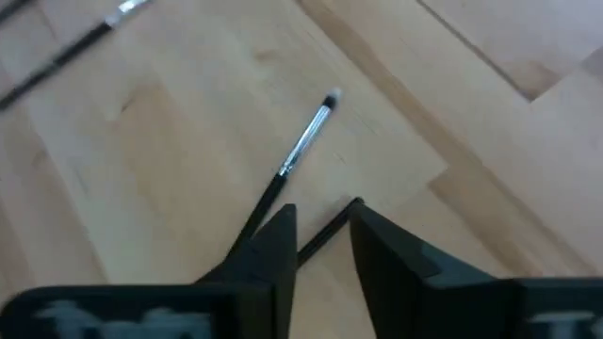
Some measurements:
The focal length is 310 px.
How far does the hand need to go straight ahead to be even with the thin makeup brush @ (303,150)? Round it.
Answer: 0.05 m.
